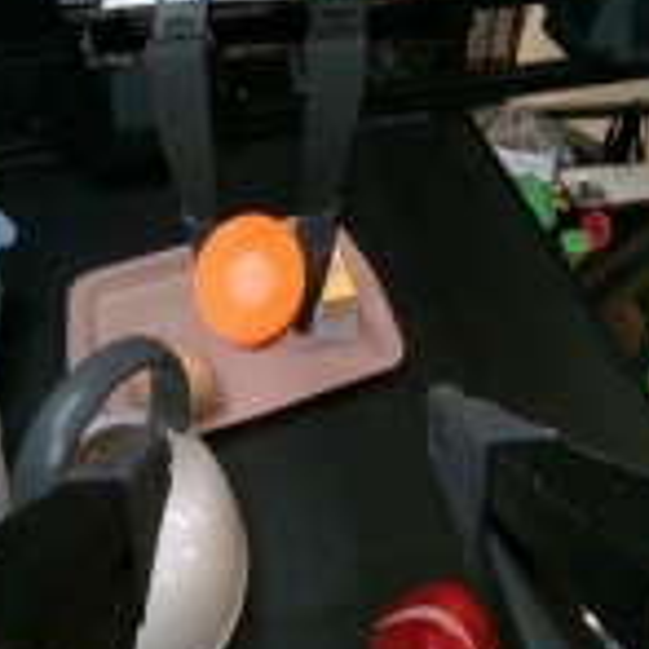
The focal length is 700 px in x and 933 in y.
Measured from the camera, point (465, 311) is 0.53m away.
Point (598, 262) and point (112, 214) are 0.76m apart.
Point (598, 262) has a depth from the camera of 1.06m.
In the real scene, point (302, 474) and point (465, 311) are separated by 0.17m, point to point.
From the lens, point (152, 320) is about 0.51m away.
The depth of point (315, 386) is 0.47m.
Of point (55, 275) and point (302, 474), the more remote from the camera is point (55, 275).
